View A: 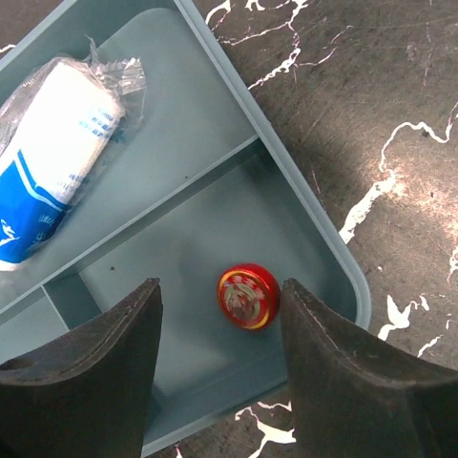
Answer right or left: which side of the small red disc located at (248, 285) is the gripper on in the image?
Left
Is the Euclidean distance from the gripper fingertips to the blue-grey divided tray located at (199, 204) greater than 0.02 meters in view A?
Yes
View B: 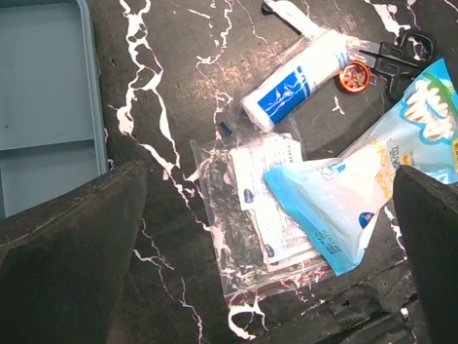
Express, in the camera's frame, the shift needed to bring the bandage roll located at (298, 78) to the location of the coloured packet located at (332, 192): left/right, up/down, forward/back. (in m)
Right: 0.022 meters / down: 0.077 meters / back: 0.010 meters
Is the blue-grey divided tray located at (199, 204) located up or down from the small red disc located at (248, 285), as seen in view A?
Up
